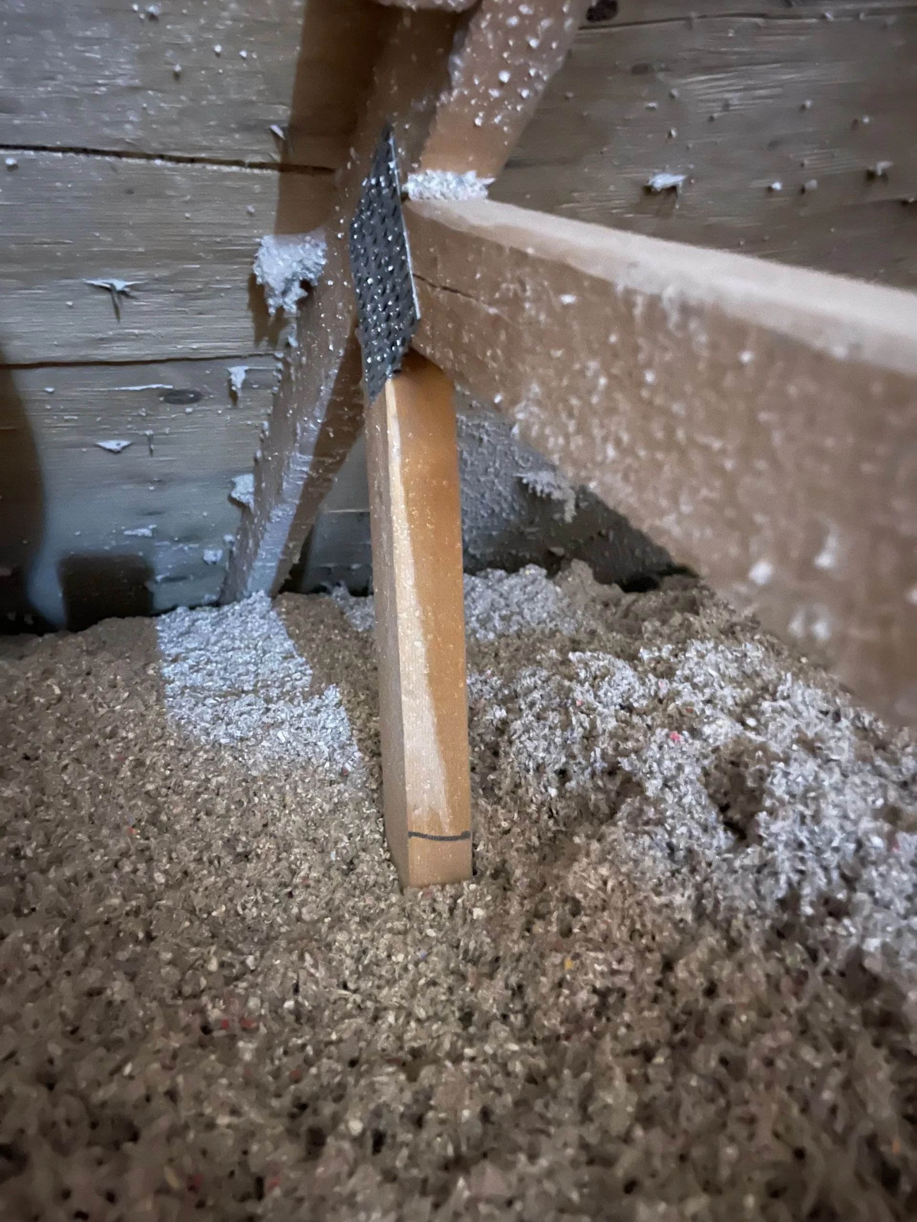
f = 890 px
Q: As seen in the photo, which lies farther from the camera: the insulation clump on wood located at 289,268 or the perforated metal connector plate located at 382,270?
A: The insulation clump on wood is further.
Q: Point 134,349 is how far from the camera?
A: The camera is 0.736 meters from point 134,349.
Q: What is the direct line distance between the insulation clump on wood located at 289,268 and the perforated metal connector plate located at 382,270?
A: I get 0.151 meters.
